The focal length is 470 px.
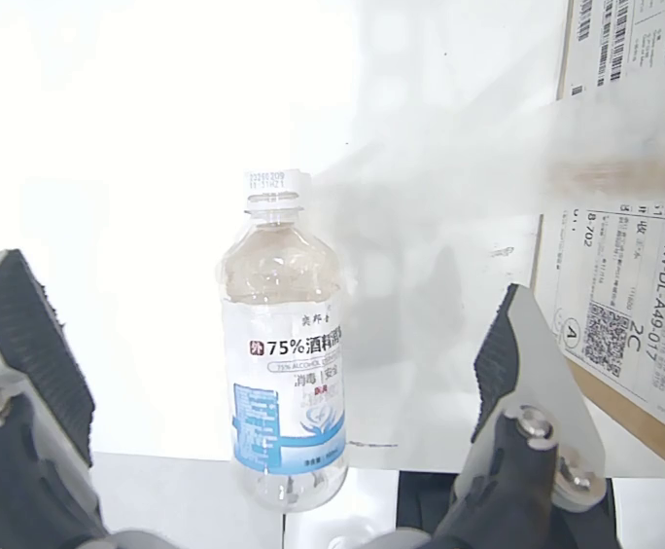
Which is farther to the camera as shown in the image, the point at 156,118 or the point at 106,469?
the point at 106,469

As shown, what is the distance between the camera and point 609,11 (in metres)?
0.22

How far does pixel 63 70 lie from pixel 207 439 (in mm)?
248

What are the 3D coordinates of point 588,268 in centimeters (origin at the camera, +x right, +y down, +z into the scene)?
(12.5, -0.3, 24.2)

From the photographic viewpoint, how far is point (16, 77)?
0.24 meters

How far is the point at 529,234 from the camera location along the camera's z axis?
28.9 centimetres

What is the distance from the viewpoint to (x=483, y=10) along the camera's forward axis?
0.26m

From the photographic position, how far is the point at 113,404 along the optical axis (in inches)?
11.58

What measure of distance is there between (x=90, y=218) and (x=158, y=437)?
15.3 cm

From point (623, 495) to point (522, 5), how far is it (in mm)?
683

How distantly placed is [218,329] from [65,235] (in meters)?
0.11

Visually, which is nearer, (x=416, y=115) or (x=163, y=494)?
(x=416, y=115)

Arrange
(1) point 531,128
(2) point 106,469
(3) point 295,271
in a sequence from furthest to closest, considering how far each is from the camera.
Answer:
(2) point 106,469 → (1) point 531,128 → (3) point 295,271

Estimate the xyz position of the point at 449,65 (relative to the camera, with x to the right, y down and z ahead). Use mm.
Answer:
(65, -116, 265)

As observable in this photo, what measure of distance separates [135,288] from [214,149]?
0.326 ft

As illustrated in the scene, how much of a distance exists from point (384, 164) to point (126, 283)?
0.566 ft

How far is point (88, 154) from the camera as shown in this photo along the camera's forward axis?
25.7 centimetres

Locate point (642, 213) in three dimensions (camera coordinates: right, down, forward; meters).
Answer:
(0.127, -0.025, 0.203)

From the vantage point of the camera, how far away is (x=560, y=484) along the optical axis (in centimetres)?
9.3

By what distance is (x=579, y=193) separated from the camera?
249mm

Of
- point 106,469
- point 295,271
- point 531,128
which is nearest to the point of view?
point 295,271

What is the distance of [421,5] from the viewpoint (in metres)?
0.26
